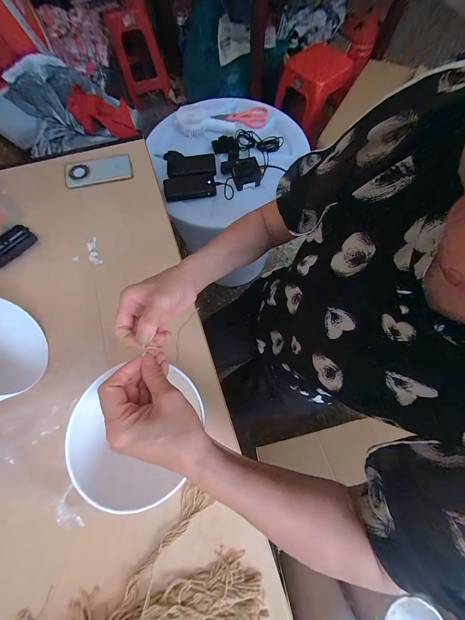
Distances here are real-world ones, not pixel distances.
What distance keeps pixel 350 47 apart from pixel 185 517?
277.2 cm

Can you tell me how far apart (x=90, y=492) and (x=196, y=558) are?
22.8 centimetres

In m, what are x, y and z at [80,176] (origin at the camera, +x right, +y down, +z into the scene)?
(-0.386, -0.338, 0.506)

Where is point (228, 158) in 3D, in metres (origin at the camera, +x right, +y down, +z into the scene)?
(-0.012, -0.503, 0.663)

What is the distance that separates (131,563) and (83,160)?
84.3 centimetres

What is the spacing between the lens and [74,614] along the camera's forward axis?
29.0 centimetres

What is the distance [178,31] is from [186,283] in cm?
196.0

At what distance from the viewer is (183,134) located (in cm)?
70.6

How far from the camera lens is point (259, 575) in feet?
1.022

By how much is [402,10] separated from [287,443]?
2.663 meters

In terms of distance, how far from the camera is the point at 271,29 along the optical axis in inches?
48.58

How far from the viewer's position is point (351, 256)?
0.767ft

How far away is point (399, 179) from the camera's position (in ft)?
0.635

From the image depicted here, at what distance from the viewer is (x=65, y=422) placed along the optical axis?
354 millimetres

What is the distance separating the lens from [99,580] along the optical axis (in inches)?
12.01

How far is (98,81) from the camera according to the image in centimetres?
101.1

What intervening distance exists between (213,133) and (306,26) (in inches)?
60.84

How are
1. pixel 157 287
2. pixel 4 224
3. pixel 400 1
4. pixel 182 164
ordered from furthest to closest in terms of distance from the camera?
pixel 400 1
pixel 182 164
pixel 4 224
pixel 157 287

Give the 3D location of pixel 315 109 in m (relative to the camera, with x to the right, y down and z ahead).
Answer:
(0.512, -1.239, 1.233)

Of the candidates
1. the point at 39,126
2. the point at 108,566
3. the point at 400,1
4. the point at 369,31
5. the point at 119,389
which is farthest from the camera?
the point at 369,31

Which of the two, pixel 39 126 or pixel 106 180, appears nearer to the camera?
pixel 106 180

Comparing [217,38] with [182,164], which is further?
[217,38]

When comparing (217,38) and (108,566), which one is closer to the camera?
(108,566)
